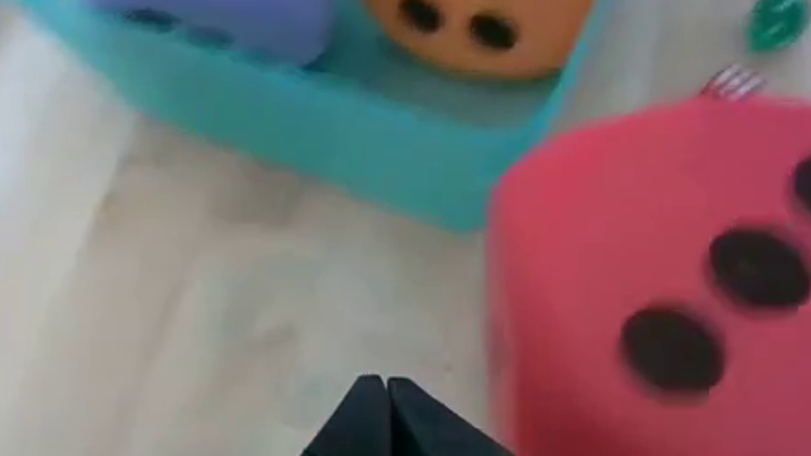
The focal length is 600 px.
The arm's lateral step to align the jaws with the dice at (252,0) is 3.5 cm left.
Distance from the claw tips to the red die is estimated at 6.5 cm.
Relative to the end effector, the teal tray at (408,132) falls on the right.
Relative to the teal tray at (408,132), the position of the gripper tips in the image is lower.
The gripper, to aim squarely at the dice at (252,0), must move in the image up.
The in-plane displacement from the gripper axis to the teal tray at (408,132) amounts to 1.0 cm right and 4.1 cm up.
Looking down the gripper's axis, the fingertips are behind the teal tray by 6.6 cm.
